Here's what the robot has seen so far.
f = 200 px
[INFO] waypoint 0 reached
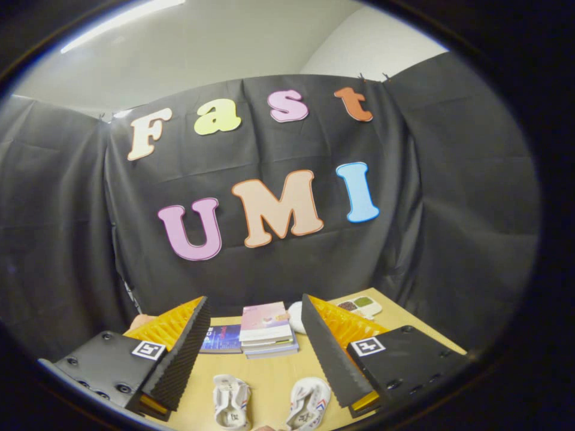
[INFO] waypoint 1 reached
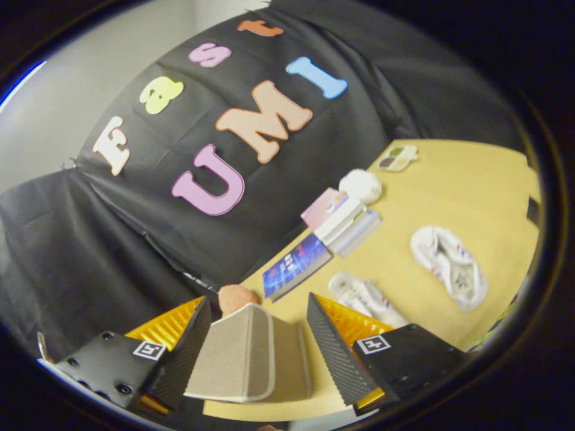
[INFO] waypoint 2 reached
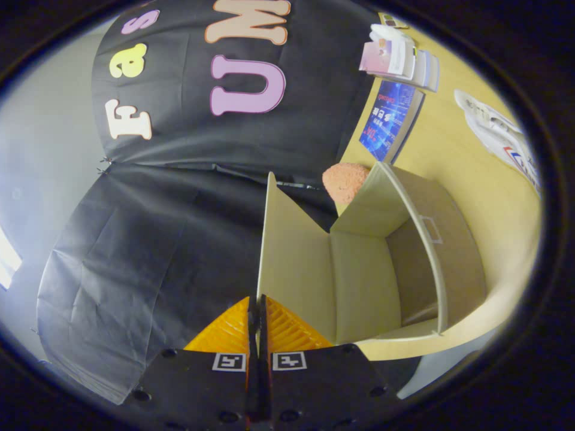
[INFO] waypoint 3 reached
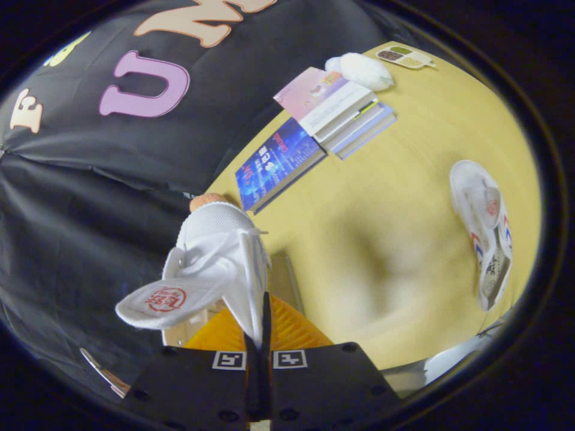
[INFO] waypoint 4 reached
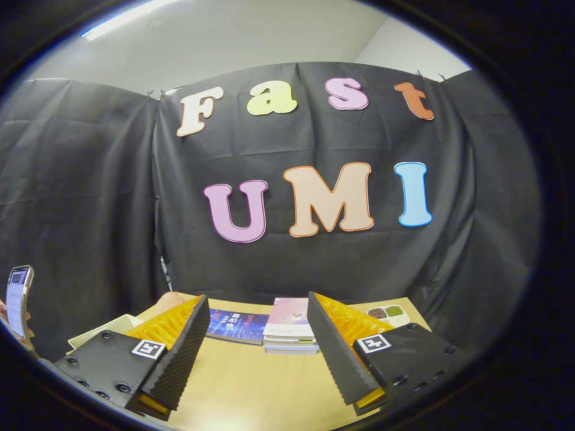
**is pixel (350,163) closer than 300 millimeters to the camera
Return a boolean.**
false

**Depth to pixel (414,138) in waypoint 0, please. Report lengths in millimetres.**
858

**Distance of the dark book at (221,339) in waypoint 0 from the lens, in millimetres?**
508

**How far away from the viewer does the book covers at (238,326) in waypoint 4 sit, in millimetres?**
559

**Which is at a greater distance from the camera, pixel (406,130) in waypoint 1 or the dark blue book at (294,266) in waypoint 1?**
pixel (406,130) in waypoint 1

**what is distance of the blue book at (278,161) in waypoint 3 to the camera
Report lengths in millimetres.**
464

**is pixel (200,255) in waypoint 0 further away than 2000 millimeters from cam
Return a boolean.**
false

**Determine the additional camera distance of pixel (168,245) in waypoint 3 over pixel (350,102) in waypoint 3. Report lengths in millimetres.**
456

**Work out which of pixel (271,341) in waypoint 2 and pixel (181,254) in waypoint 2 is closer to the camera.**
pixel (271,341) in waypoint 2

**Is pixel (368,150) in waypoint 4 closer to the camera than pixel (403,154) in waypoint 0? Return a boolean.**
true

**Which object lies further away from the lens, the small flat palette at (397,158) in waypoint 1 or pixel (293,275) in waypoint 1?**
small flat palette at (397,158) in waypoint 1

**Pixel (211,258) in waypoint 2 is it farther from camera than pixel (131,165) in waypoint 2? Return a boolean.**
false

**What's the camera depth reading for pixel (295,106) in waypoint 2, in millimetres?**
689

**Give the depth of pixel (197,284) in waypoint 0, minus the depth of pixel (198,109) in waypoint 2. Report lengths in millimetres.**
129

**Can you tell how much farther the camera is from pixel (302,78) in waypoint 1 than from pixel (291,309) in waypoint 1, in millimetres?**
203

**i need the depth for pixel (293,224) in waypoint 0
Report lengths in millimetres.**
849

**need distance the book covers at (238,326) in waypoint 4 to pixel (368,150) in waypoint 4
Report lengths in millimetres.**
927

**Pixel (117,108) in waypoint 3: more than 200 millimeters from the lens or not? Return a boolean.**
true

